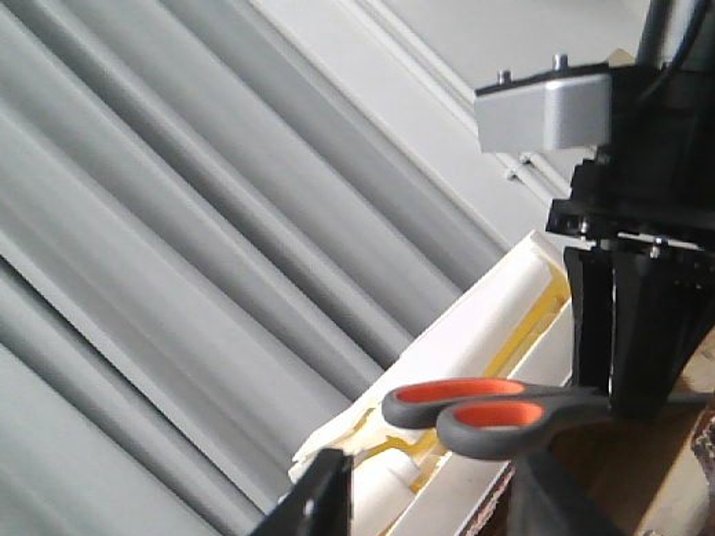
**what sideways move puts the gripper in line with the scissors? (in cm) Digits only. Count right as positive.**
2.4

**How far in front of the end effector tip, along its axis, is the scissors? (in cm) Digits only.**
13.3

